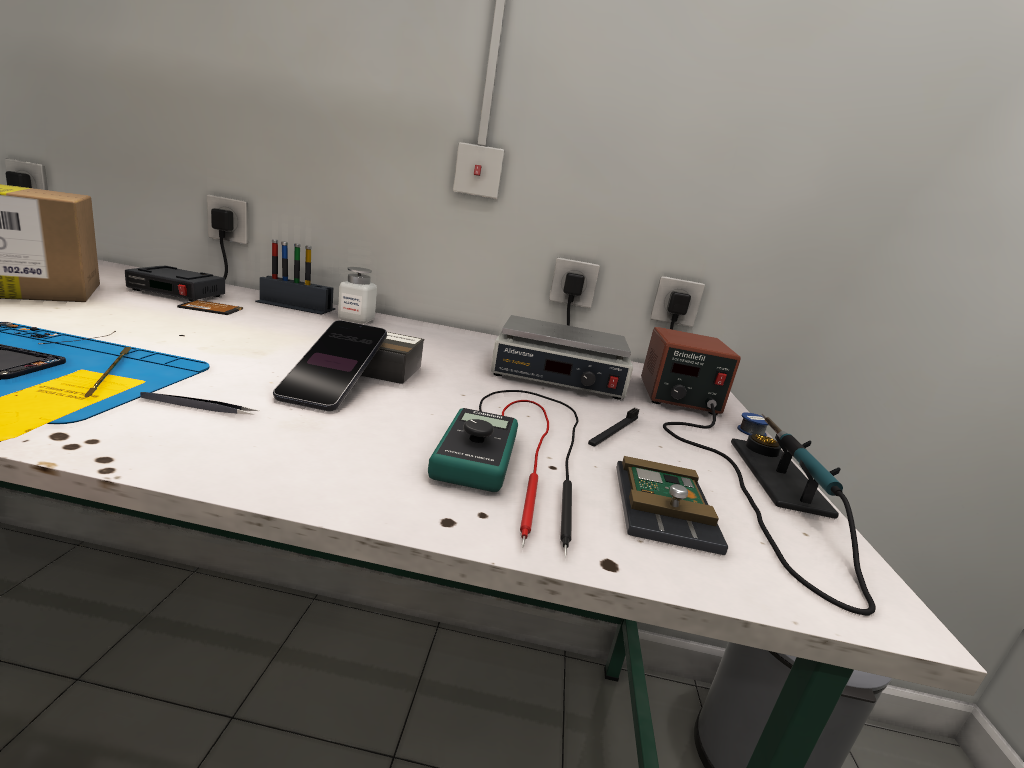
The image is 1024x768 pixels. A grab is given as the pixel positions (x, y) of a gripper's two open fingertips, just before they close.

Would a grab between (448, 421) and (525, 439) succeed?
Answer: No

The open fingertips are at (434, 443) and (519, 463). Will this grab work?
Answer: Yes

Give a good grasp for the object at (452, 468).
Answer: [[434, 443], [520, 460]]

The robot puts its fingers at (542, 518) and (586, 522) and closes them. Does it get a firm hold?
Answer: Yes

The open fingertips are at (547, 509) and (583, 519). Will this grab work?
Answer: Yes

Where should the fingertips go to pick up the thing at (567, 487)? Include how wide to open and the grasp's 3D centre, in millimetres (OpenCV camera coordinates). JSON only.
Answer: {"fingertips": [[548, 512], [582, 518]], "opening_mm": 30, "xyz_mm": [46, 114, 438]}

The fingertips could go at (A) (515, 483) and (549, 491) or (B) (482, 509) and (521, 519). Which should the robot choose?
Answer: A

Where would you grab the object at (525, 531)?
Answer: [[512, 504], [544, 511]]

